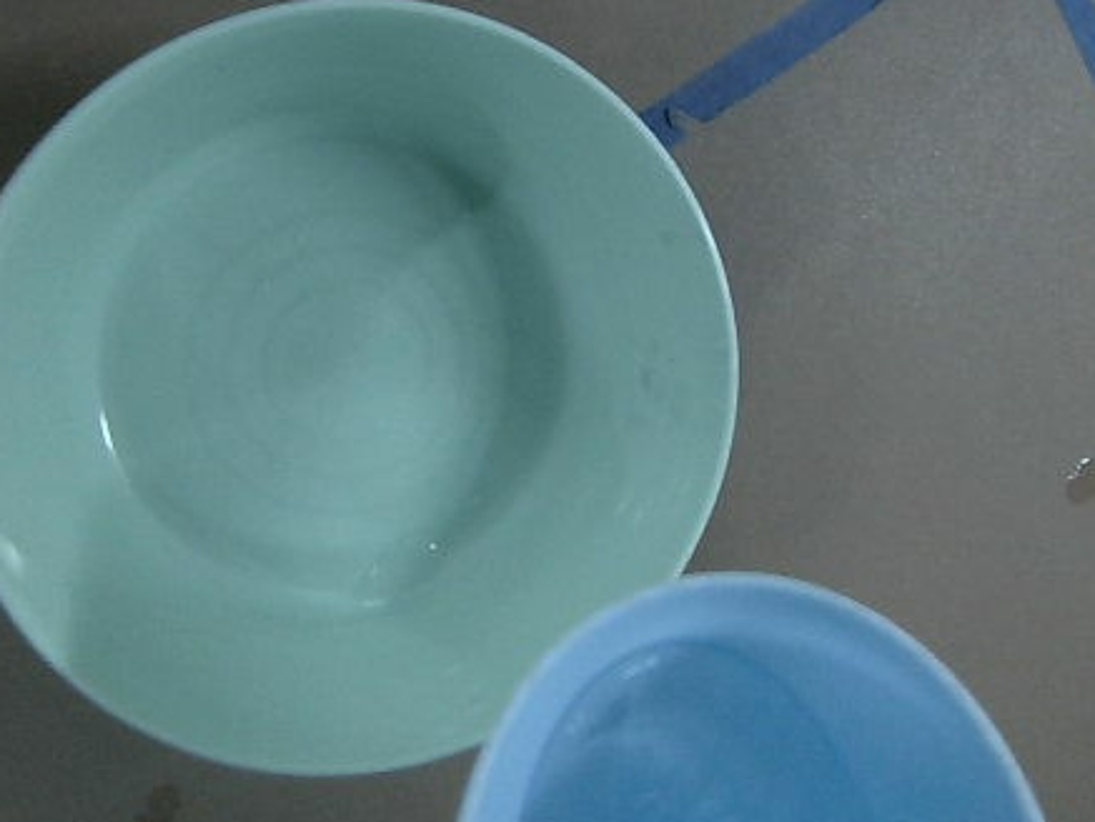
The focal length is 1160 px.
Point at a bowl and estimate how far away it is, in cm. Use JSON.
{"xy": [342, 369], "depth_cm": 21.8}
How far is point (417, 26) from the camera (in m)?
0.179
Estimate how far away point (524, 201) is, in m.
0.219
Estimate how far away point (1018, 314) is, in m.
0.277
